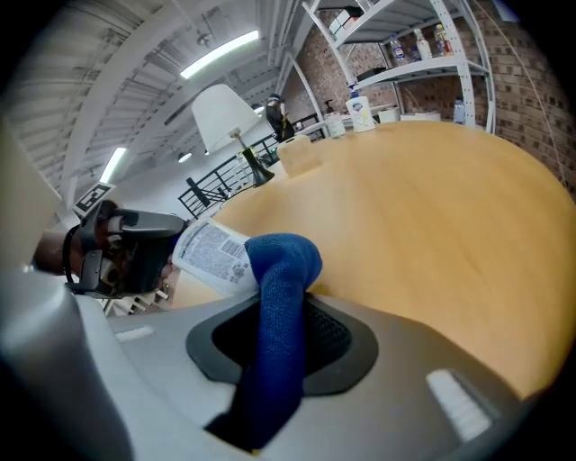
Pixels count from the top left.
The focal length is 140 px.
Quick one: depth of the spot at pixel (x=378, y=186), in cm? 18.1 centimetres
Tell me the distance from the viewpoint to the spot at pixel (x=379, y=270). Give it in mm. 104 millimetres
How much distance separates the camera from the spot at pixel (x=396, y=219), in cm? 12.9 centimetres
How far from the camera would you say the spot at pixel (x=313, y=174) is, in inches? 13.0 inches
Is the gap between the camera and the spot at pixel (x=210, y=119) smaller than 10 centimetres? no
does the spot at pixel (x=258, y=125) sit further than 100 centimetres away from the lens yes
